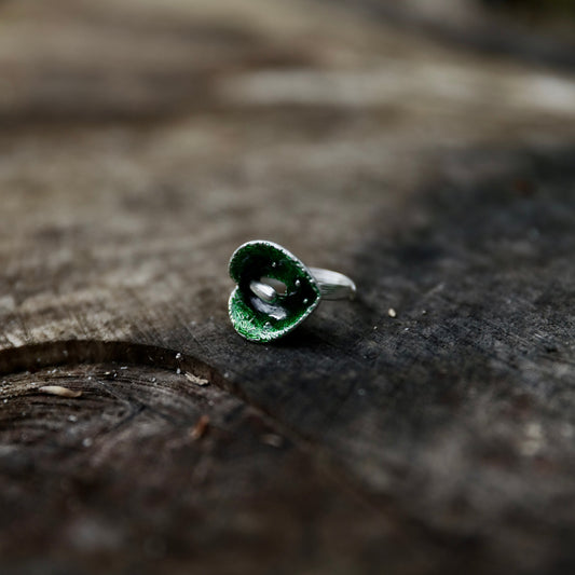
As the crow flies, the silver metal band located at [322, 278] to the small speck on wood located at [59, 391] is 5.0 centimetres.
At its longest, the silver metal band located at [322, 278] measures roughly 1.8 centimetres.
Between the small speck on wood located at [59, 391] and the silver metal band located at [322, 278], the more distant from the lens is the silver metal band.
